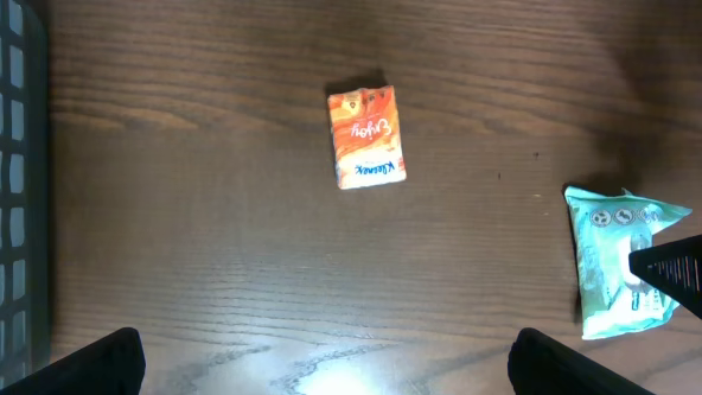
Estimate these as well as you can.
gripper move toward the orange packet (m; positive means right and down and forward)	[0.03, -0.01, 0.23]
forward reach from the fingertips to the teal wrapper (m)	0.17
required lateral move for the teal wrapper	right
